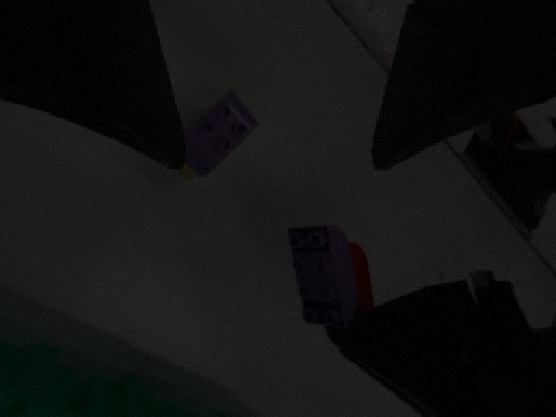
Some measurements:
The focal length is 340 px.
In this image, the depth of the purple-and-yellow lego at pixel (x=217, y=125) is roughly 234mm.
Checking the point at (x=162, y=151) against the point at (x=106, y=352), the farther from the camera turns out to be the point at (x=106, y=352).
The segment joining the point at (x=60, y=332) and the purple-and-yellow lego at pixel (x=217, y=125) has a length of 186mm.
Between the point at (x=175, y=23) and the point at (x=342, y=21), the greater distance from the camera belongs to the point at (x=342, y=21).
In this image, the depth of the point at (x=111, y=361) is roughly 259mm.
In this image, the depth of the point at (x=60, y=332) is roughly 243mm.
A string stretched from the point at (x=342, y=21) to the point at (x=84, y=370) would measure 391mm.
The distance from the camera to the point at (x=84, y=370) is 250mm.
